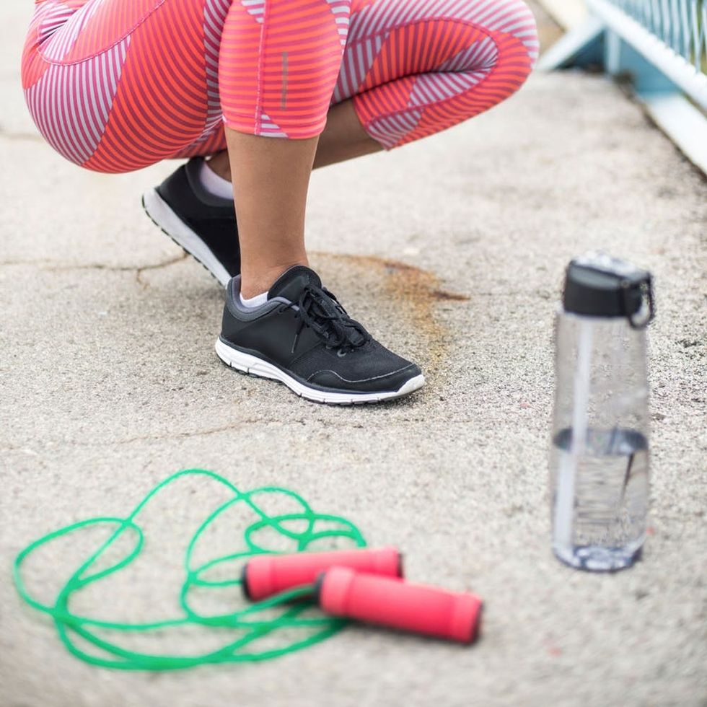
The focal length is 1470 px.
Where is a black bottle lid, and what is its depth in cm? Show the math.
Pixel: (609, 288)
Edge pixels: (565, 275), (653, 304)
Span in pixels = sqrt((653 - 565)^2 + (304 - 275)^2) = 93 px
Actual span: about 7.0 cm
Distance from the camera = focal length * actual span / span in pixels = 1470 * 7.0 / 93 = 110.6 cm
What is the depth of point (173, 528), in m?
1.271
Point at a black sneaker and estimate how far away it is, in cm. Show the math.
Pixel: (311, 345)
Edge pixels: (224, 307), (416, 389)
Span in pixels = sqrt((416 - 224)^2 + (389 - 307)^2) = 209 px
Actual span: about 21.1 cm
Distance from the camera = focal length * actual span / span in pixels = 1470 * 21.1 / 209 = 148.4 cm
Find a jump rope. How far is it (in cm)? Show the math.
Pixel: (262, 584)
Edge pixels: (20, 591), (471, 595)
Span in pixels = sqrt((471 - 20)^2 + (595 - 591)^2) = 451 px
Actual span: about 35.2 cm
Distance from the camera = focal length * actual span / span in pixels = 1470 * 35.2 / 451 = 114.7 cm
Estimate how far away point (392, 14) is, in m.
1.573
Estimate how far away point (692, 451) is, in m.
1.369
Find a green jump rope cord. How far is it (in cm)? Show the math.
Pixel: (192, 581)
Edge pixels: (30, 604), (365, 544)
Span in pixels = sqrt((365 - 30)^2 + (604 - 544)^2) = 340 px
Actual span: about 26.6 cm
Distance from the camera = focal length * actual span / span in pixels = 1470 * 26.6 / 340 = 115.0 cm
